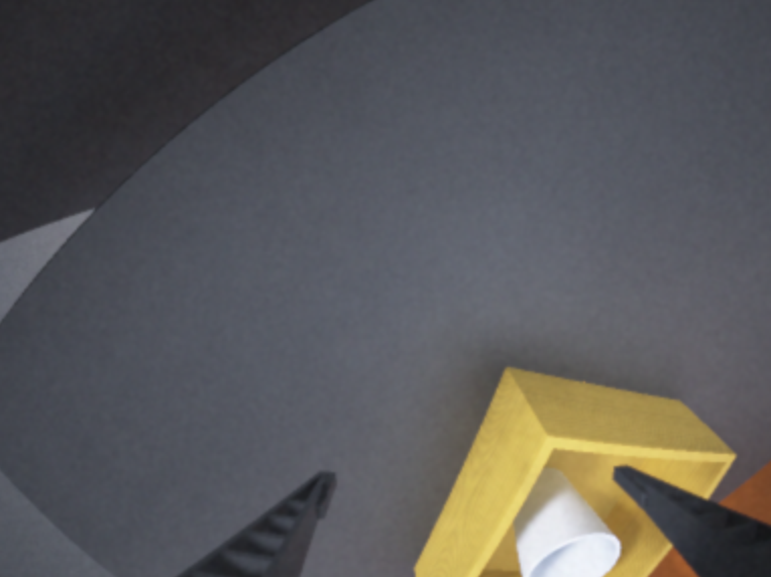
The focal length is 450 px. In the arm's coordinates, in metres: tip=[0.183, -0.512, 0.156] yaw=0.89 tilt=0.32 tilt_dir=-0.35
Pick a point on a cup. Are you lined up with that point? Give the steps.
Cup: pixel (554, 527)
Going straight down, the gripper lands at: (418, 295)
Gap right in the picture: about 0.084 m
Gap up in the picture: about -0.138 m
Picture right, in the arm's axes = (cos(yaw), sin(yaw)) = (cos(0.89), sin(0.89)) = (0.629, 0.777)
Picture up, in the arm's axes = (-sin(yaw), cos(yaw)) = (-0.777, 0.629)
Move = gap right * picture right + gap up * picture up = 0.084 * (0.629, 0.777) + (-0.138) * (-0.777, 0.629) = (0.160, -0.022) m
Goal = tip + move = (0.183, -0.512) + (0.160, -0.022) = (0.343, -0.534) m
Distance to move = sqrt(0.160^2 + (-0.022)^2) = 0.162 m
Lined up (within 0.02 m)? 0.162 >= 0.02, so no
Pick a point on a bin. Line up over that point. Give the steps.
Bin: pixel (505, 479)
Going straight down, the gripper lands at: (418, 295)
Gap right in the picture: about 0.048 m
Gap up in the picture: about -0.095 m
Picture right, in the arm's axes = (cos(yaw), sin(yaw)) = (cos(0.89), sin(0.89)) = (0.629, 0.777)
Picture up, in the arm's axes = (-sin(yaw), cos(yaw)) = (-0.777, 0.629)
Move = gap right * picture right + gap up * picture up = 0.048 * (0.629, 0.777) + (-0.095) * (-0.777, 0.629) = (0.104, -0.022) m
Goal = tip + move = (0.183, -0.512) + (0.104, -0.022) = (0.287, -0.534) m
Distance to move = sqrt(0.104^2 + (-0.022)^2) = 0.106 m
Lined up to begin with (within 0.02 m)? 0.106 >= 0.02, so no
